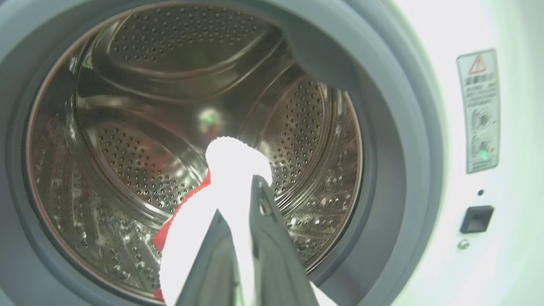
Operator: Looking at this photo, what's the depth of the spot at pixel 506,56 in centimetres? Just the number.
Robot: 14.8
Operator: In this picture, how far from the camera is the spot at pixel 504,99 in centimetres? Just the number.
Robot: 15.8
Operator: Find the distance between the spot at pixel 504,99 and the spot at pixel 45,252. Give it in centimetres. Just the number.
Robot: 34.7
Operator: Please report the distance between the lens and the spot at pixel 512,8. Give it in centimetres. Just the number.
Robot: 13.9
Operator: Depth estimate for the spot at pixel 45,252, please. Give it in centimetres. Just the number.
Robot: 19.4
